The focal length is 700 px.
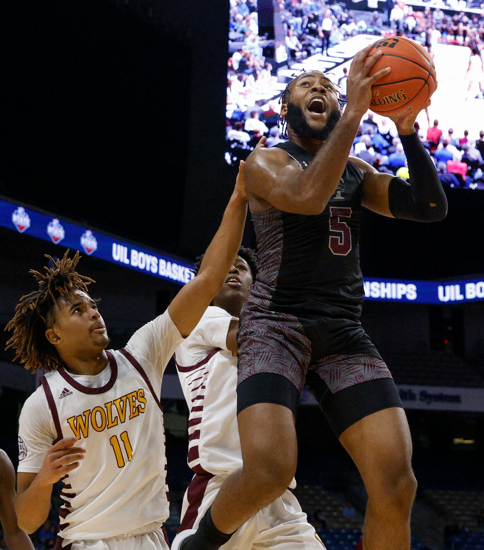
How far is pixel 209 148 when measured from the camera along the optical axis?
62.3ft

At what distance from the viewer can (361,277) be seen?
322 cm

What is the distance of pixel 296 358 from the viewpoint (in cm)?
289

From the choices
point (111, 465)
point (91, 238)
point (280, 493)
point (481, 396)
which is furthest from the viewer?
point (481, 396)

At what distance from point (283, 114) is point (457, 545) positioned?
44.1 ft

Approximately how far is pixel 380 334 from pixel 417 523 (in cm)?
680

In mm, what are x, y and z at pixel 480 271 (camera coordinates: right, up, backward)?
(6645, 102, -19359)

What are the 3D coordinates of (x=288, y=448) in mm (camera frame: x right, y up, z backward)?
(180, -674, -2703)

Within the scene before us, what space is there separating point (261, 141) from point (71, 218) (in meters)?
11.8

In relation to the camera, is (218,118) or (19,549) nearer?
(19,549)

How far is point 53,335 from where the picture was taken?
12.0 feet

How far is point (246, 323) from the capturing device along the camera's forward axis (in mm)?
3084

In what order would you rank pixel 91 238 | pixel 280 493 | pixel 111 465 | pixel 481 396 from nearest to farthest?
pixel 280 493 < pixel 111 465 < pixel 91 238 < pixel 481 396

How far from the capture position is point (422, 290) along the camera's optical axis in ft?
62.3

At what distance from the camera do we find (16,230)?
13.4 m

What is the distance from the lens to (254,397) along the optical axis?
2.80m

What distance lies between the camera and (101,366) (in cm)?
360

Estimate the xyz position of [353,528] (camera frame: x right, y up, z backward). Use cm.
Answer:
(235, -534, -1467)

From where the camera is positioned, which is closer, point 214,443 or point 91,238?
point 214,443

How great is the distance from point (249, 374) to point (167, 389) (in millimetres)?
13440

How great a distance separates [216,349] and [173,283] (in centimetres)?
1417

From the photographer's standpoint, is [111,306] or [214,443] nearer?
[214,443]

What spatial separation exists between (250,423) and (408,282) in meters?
16.7
